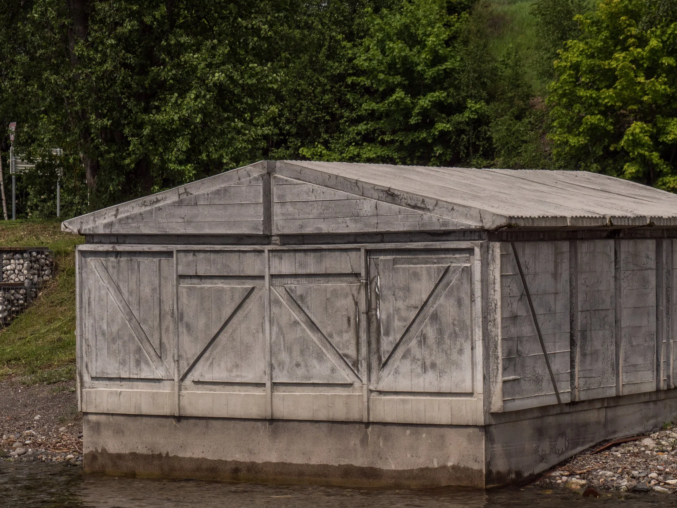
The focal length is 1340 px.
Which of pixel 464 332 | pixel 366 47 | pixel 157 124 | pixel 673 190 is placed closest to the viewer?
pixel 464 332

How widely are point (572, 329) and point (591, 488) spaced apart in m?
2.33

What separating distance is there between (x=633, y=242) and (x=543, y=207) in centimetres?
209

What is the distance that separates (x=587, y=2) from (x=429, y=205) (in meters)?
50.8

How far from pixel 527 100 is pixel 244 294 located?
1748 inches

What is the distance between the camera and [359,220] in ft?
55.7

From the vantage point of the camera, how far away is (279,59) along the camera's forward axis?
36.7m

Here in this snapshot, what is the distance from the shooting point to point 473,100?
2301 inches

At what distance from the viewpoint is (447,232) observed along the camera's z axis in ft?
54.3

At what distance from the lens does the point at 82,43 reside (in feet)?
109

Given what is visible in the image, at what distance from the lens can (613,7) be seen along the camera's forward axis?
47.7 m

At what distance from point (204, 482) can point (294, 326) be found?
2.50 metres

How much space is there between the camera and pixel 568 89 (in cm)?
4952

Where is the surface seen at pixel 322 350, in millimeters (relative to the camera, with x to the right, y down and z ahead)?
(-201, 1252, 17266)

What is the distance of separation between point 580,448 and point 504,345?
249 centimetres

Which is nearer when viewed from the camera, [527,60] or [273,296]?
[273,296]

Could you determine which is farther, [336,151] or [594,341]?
[336,151]

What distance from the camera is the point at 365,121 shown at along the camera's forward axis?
6024cm

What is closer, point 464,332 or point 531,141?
point 464,332

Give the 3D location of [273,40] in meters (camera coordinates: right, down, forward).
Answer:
(-1.72, -5.62, 35.35)

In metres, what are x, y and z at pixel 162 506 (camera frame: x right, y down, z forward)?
(-2.14, 3.08, 16.16)

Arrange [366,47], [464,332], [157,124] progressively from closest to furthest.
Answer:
[464,332] → [157,124] → [366,47]

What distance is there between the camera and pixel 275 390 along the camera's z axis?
691 inches
